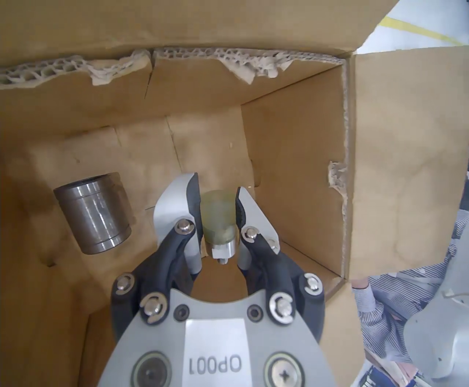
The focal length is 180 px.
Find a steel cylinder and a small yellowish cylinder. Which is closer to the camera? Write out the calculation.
Steel cylinder: at (91, 213), depth: about 16.0 cm
Small yellowish cylinder: at (217, 216), depth: about 11.0 cm
Comparison: 11.0 < 16.0
Closer to the camera: small yellowish cylinder
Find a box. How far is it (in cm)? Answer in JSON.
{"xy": [293, 165], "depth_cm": 21.1}
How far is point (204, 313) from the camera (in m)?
0.061
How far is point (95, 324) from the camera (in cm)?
20.4
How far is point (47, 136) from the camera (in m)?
0.152
